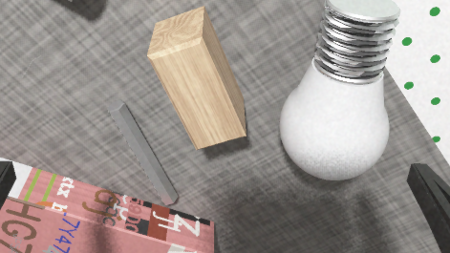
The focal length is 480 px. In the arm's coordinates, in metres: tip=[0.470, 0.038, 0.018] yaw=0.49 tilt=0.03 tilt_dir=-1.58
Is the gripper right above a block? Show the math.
Block: at (198, 78)
Spot straight below the gripper: (212, 75)
Offset right in the image ≈ -0.005 m
Offset up in the image ≈ -0.002 m
Image right, in the arm's axes = (cos(yaw), sin(yaw)) = (cos(0.49), sin(0.49)) = (0.882, 0.471)
Image up, in the arm's axes = (-sin(yaw), cos(yaw)) = (-0.471, 0.882)
Move = offset right × image right + offset up × image up = -0.005 × (0.882, 0.471) + (-0.002) × (-0.471, 0.882) = (-0.003, -0.004) m
Goal = tip + move = (0.470, 0.038) + (-0.003, -0.004) = (0.467, 0.034) m
Distance to move = √((-0.003)² + (-0.004)²) = 0.005 m
Lined up (within 0.02 m)? 0.005 < 0.02, so yes
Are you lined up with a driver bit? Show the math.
Driver bit: at (142, 151)
Spot straight below the gripper: (212, 75)
Offset right in the image ≈ -0.033 m
Offset up in the image ≈ -0.055 m
Image right, in the arm's axes = (cos(yaw), sin(yaw)) = (cos(0.49), sin(0.49)) = (0.882, 0.471)
Image up, in the arm's axes = (-sin(yaw), cos(yaw)) = (-0.471, 0.882)
Move = offset right × image right + offset up × image up = -0.033 × (0.882, 0.471) + (-0.055) × (-0.471, 0.882) = (-0.003, -0.064) m
Goal = tip + move = (0.470, 0.038) + (-0.003, -0.064) = (0.467, -0.026) m
Distance to move = √((-0.003)² + (-0.064)²) = 0.064 m
Lined up (within 0.02 m)? 0.064 ≥ 0.02, so no
